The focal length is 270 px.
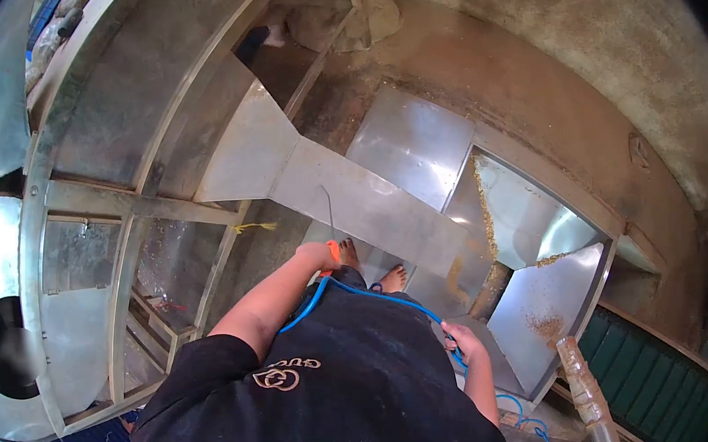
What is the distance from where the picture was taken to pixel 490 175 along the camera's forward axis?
1.38 m

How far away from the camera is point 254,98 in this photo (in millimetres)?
815

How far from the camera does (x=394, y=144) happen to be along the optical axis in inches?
52.89

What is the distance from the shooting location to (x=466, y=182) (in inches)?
56.13

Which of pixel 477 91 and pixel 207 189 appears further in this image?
pixel 477 91

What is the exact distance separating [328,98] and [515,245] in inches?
55.51

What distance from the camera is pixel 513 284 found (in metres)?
1.49

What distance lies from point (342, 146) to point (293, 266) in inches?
39.35

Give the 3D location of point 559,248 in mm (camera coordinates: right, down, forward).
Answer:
(1275, 147, 1311)

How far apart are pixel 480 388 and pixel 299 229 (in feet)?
3.77

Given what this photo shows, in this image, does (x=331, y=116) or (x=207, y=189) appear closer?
(x=207, y=189)

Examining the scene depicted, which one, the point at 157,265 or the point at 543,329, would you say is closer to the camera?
the point at 543,329

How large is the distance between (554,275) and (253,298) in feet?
5.68

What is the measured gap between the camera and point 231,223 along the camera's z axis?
41.18 inches

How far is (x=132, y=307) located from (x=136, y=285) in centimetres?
13.3

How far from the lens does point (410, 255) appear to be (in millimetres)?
1090

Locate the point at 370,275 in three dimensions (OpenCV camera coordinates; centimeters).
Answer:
(8.3, 26.9, 131.7)

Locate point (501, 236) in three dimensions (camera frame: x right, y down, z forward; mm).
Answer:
(898, 85, 1476)

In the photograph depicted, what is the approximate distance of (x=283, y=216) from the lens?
1.43 meters

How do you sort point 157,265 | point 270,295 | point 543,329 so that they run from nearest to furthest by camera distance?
1. point 270,295
2. point 543,329
3. point 157,265

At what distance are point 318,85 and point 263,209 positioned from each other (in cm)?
79.5

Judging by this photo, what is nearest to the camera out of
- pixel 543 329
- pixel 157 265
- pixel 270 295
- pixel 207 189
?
pixel 270 295

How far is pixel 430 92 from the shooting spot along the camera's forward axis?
4.353 feet
